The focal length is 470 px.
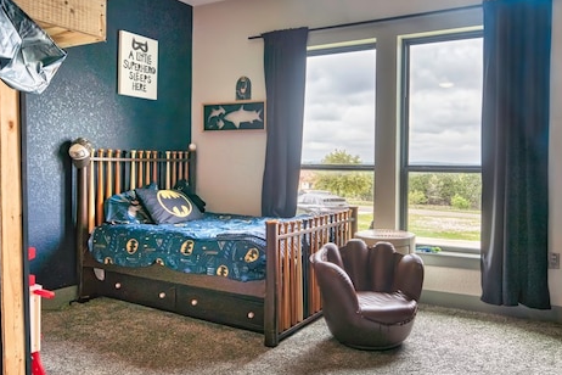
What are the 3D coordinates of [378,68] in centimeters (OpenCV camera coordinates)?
(82, -99, 384)

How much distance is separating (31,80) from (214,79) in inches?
143

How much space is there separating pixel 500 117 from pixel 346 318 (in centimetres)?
181

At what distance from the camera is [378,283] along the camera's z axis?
3061mm

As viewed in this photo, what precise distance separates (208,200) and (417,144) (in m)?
2.20

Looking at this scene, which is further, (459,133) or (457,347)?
(459,133)

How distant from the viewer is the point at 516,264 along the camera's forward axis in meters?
3.22

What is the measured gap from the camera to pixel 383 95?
382 cm

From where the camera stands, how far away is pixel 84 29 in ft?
4.68

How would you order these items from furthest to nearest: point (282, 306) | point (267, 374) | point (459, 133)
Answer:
point (459, 133) > point (282, 306) > point (267, 374)

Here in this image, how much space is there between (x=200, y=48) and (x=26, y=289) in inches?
147

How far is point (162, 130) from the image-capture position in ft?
15.1

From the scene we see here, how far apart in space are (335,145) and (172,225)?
5.18 feet

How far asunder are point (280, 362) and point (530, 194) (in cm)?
205

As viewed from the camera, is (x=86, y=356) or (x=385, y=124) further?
(x=385, y=124)

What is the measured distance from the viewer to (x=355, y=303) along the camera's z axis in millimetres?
2650

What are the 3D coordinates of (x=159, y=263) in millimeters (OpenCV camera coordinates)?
(-850, 536, 3404)

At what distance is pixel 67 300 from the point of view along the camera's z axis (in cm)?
384

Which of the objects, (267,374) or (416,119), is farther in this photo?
(416,119)

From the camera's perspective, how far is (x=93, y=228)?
3.90 metres

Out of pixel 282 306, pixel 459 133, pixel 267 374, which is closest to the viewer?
pixel 267 374

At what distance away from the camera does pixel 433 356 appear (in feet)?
8.70

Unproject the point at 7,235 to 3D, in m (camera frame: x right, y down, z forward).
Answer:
(-0.83, 0.15, 1.50)
